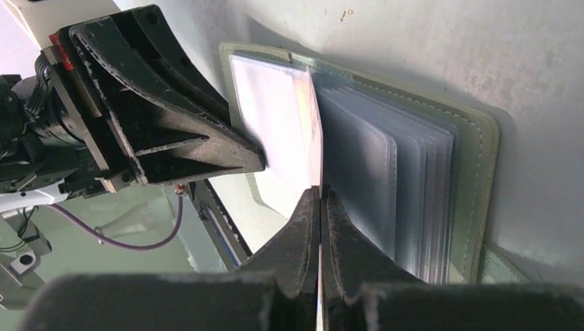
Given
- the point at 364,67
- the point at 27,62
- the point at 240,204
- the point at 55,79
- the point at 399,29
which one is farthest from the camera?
the point at 27,62

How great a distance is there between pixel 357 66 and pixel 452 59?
43mm

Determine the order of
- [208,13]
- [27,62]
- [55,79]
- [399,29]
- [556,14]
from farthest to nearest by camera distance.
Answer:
[27,62] → [208,13] → [55,79] → [399,29] → [556,14]

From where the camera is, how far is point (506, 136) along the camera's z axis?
9.4 cm

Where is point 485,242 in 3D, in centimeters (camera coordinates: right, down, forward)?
(5.6, 2.2, 11.2)

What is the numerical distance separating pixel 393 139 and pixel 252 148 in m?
0.12

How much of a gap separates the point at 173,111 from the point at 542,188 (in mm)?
186

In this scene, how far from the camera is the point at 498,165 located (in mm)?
99

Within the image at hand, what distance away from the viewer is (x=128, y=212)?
0.98 meters

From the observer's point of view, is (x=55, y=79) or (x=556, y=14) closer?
(x=556, y=14)

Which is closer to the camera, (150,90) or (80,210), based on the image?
(150,90)

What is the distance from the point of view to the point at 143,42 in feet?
0.78

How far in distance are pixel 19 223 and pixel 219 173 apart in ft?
2.96

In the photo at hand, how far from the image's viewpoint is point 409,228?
12.2cm

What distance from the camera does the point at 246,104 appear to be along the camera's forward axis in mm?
211

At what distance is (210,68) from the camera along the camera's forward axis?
301mm

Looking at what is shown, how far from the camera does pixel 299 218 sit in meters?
0.11

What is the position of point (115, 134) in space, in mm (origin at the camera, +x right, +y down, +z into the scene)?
(-103, -18, 243)

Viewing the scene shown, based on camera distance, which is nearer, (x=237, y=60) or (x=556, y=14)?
(x=556, y=14)

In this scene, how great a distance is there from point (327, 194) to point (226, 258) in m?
0.41

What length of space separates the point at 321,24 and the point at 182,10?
0.20 meters

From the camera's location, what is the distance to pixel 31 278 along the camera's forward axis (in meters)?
1.05

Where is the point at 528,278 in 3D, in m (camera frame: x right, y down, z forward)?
(0.063, 0.030, 0.103)
